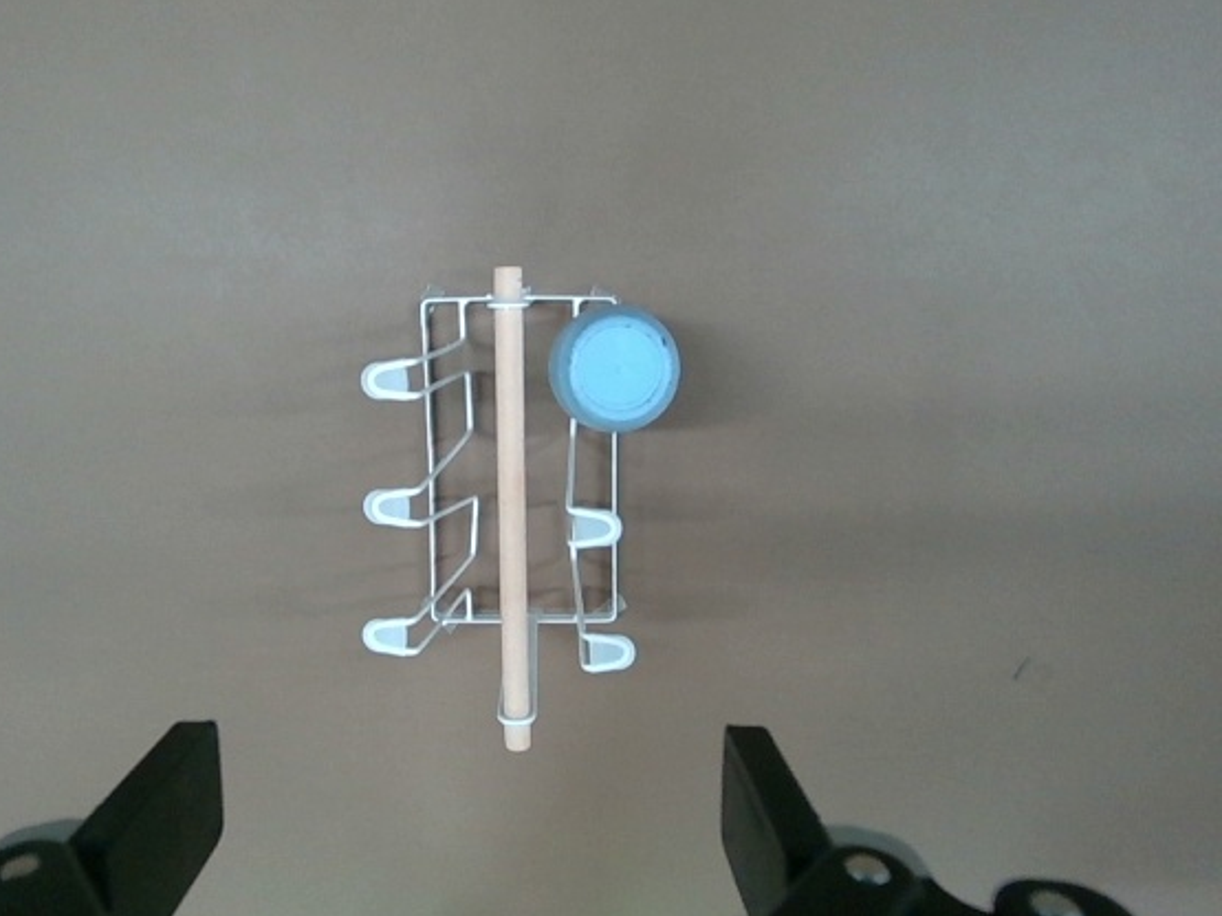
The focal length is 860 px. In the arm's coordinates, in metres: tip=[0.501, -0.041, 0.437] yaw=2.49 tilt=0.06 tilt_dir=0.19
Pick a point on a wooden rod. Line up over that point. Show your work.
Wooden rod: pixel (507, 505)
Where the gripper would land: (525, 508)
Error right in the image ≈ -0.009 m
Error up in the image ≈ 0.002 m
Image right, in the arm's axes = (cos(yaw), sin(yaw)) = (cos(2.49), sin(2.49)) = (-0.795, 0.606)
Image up, in the arm's axes = (-sin(yaw), cos(yaw)) = (-0.606, -0.795)
Move = error right * image right + error up * image up = -0.009 * (-0.795, 0.606) + 0.002 * (-0.606, -0.795) = (0.006, -0.007) m
Goal = tip + move = (0.501, -0.041) + (0.006, -0.007) = (0.507, -0.048) m
Distance to move = sqrt(0.006^2 + (-0.007)^2) = 0.009 m
Lined up already (within 0.02 m)? 0.009 < 0.02, so yes
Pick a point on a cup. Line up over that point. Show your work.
Cup: pixel (611, 366)
Where the gripper would land: (525, 508)
Error right in the image ≈ 0.043 m
Error up in the image ≈ 0.071 m
Image right, in the arm's axes = (cos(yaw), sin(yaw)) = (cos(2.49), sin(2.49)) = (-0.795, 0.606)
Image up, in the arm's axes = (-sin(yaw), cos(yaw)) = (-0.606, -0.795)
Move = error right * image right + error up * image up = 0.043 * (-0.795, 0.606) + 0.071 * (-0.606, -0.795) = (-0.077, -0.030) m
Goal = tip + move = (0.501, -0.041) + (-0.077, -0.030) = (0.424, -0.071) m
Distance to move = sqrt((-0.077)^2 + (-0.030)^2) = 0.083 m
Lined up already (within 0.02 m)? 0.083 >= 0.02, so no
